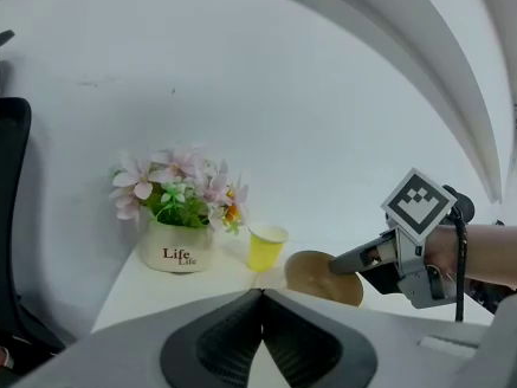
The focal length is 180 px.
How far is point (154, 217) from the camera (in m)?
0.22
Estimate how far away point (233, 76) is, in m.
0.29
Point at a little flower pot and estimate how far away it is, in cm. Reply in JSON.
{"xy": [172, 249], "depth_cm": 24.1}
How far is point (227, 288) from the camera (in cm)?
25.6
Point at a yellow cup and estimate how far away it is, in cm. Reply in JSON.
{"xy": [264, 251], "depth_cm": 29.3}
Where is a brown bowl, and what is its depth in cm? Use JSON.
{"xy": [346, 292], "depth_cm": 21.8}
